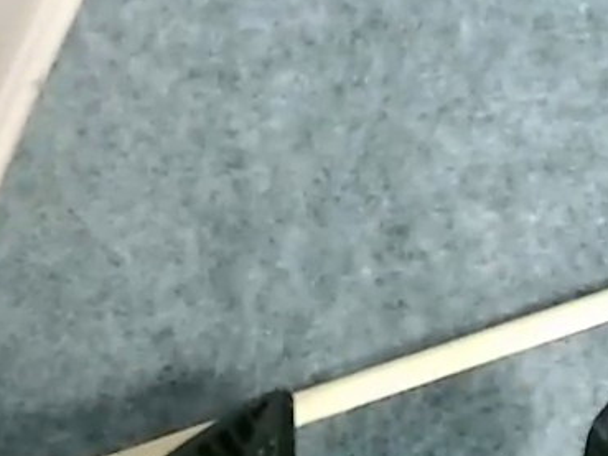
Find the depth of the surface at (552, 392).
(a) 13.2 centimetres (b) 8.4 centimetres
a

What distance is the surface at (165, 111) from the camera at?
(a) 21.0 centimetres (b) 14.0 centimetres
b

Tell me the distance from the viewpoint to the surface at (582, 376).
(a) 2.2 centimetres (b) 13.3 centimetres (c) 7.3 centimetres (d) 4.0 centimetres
b

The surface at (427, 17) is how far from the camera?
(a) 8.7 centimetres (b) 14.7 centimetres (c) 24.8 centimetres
b

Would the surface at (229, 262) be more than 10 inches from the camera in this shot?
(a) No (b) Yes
a

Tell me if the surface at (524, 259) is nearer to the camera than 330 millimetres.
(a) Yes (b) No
a

